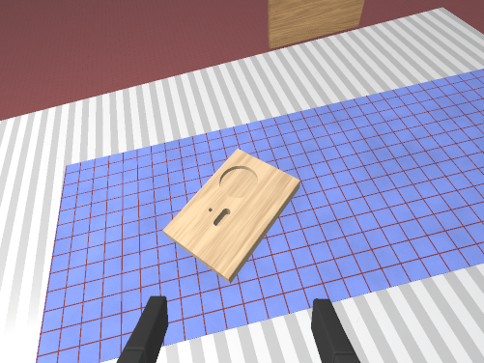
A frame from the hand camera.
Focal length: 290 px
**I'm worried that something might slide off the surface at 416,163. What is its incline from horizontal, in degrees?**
about 0°

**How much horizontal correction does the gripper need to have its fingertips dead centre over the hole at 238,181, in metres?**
about 0.142 m

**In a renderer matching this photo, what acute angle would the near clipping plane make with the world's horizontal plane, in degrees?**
about 34°

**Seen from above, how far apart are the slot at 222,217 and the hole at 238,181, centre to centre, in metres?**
about 0.044 m

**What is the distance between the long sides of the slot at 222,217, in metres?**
about 0.008 m

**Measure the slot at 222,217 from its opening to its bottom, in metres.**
about 0.012 m

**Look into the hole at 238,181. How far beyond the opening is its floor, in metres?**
about 0.005 m

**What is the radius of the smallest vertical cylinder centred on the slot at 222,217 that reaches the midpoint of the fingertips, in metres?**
about 0.103 m

